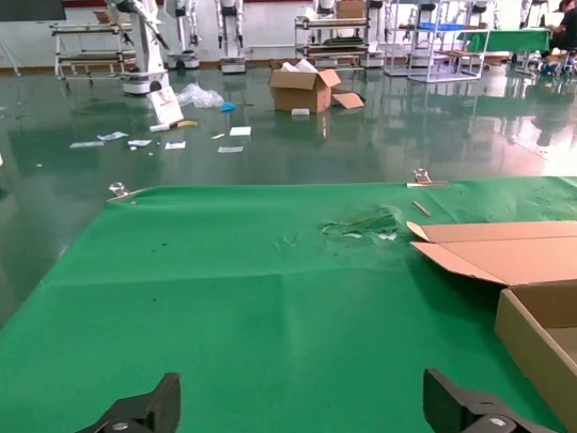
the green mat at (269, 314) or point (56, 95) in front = green mat at (269, 314)
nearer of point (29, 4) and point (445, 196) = point (445, 196)
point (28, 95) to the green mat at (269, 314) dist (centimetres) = 547
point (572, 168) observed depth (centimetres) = 280
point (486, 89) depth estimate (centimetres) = 471
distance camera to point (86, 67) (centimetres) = 551
